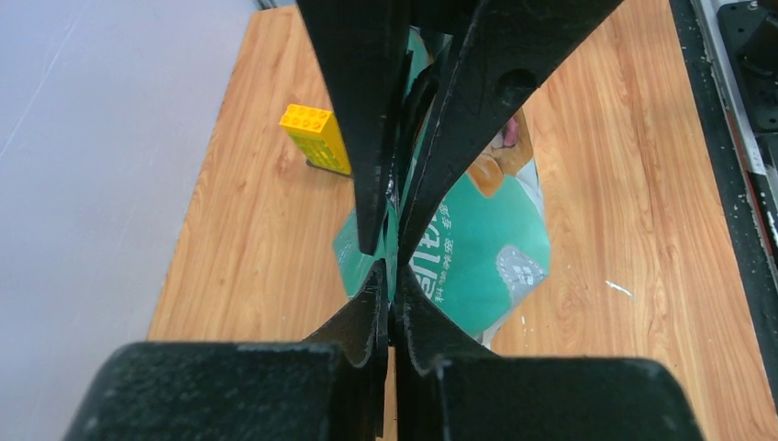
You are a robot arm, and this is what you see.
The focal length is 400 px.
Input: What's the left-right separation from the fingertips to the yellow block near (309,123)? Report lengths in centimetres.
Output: Left by 10.3 centimetres
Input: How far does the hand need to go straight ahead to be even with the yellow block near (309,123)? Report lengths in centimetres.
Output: 31.1 centimetres
